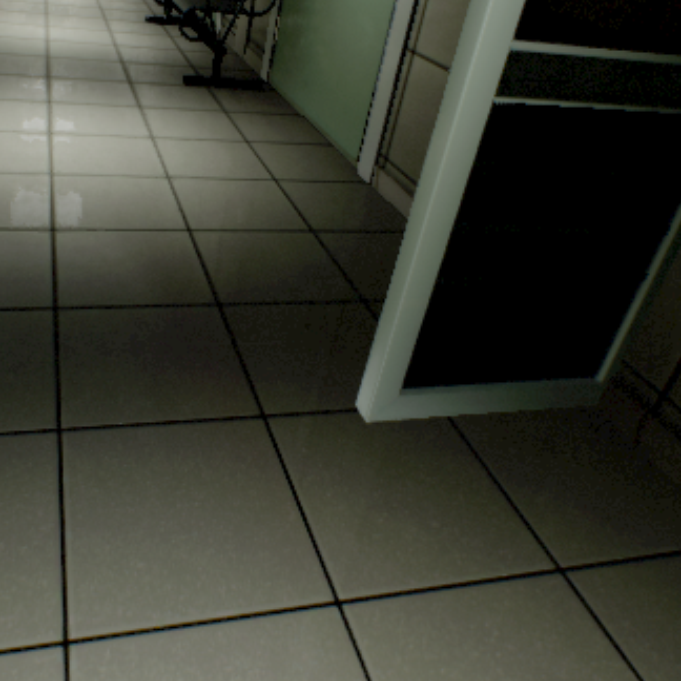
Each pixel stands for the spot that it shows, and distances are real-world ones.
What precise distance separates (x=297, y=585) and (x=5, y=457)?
0.67 metres

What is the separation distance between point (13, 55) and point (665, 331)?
3983mm

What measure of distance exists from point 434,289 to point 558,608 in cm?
68

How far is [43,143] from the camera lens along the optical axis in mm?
2830

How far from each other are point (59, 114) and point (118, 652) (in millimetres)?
2827

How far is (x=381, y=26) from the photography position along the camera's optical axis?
3.01 m

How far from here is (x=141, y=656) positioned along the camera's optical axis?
3.90 feet

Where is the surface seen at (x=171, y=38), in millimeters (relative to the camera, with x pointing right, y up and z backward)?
(-1376, 2471, -5073)

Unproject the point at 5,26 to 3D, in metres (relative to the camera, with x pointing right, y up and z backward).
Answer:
(-2.55, 2.39, -4.50)

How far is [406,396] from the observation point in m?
1.81

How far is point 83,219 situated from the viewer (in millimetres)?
2340

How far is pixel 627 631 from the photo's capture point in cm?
151

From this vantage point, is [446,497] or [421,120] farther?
[421,120]

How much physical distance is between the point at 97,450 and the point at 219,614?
0.46 metres

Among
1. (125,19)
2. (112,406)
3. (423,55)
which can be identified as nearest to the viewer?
(112,406)

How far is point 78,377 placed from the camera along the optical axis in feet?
5.50

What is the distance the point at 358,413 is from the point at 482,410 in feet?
1.15

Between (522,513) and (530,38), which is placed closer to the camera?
(530,38)

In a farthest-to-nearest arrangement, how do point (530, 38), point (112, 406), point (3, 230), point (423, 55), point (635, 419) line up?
point (423, 55), point (3, 230), point (635, 419), point (112, 406), point (530, 38)

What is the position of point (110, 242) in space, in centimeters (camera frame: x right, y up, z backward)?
(-81, 34, -225)

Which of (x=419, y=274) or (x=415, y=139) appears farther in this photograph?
(x=415, y=139)

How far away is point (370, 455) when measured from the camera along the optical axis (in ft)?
5.65

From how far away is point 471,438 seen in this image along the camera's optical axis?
1868 mm
